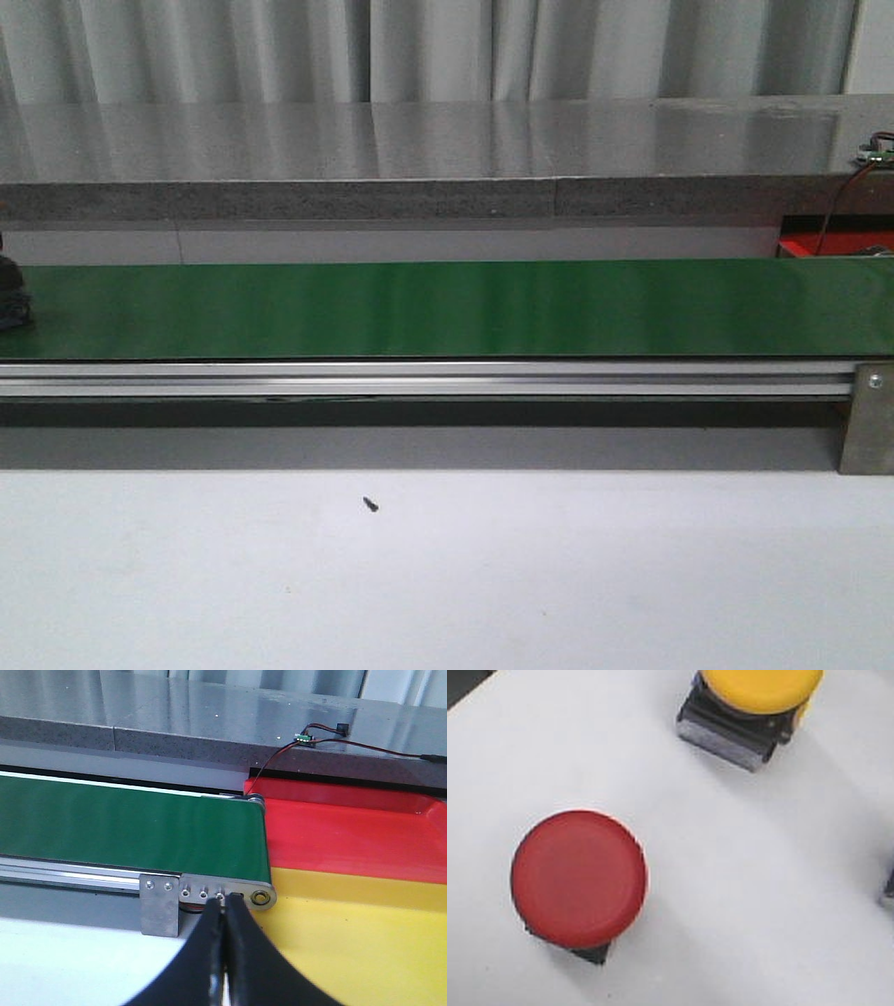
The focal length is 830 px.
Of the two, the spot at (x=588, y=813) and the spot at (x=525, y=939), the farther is the spot at (x=525, y=939).
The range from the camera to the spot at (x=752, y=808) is 31.5 cm.
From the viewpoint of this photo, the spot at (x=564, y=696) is 31.8 cm away.
